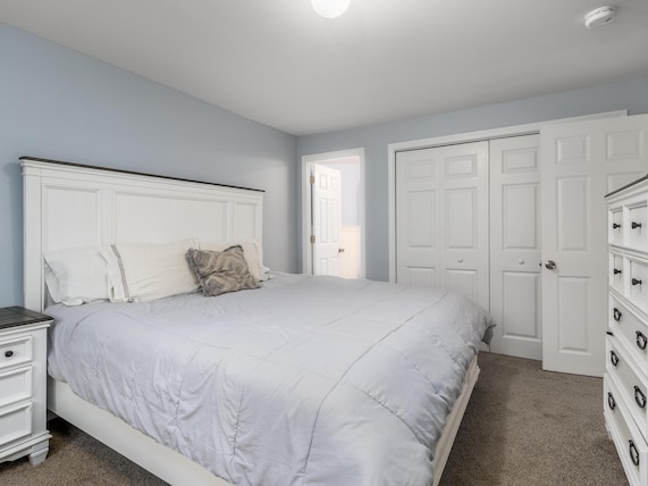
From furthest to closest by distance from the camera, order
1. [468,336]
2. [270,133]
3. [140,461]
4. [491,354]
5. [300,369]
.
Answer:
[270,133] → [491,354] → [468,336] → [140,461] → [300,369]

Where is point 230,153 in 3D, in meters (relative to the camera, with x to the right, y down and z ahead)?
(-0.94, -0.90, 3.50)

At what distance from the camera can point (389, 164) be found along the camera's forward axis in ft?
12.5

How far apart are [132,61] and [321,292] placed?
83.6 inches

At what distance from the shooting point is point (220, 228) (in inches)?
128

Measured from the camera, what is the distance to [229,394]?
43.9 inches

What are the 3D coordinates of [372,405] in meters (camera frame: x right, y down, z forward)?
(0.14, 0.46, 0.98)

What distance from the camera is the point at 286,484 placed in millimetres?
964

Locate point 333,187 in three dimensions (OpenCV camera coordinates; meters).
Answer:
(0.13, -0.77, 4.81)

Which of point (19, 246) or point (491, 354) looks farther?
point (491, 354)

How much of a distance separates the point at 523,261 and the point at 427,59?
2.02 m

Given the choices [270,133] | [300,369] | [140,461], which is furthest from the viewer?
[270,133]

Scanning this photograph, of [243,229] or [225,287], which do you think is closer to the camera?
[225,287]

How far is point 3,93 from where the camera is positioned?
2.04m

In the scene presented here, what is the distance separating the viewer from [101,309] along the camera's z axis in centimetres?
187

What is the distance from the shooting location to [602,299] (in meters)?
2.69

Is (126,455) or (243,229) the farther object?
(243,229)

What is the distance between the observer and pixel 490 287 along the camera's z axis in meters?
3.37

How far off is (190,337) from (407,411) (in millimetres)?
887

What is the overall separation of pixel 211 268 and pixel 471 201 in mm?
2562

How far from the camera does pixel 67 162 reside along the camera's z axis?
7.26 ft

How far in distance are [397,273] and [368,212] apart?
0.76 m

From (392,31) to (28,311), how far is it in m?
2.64
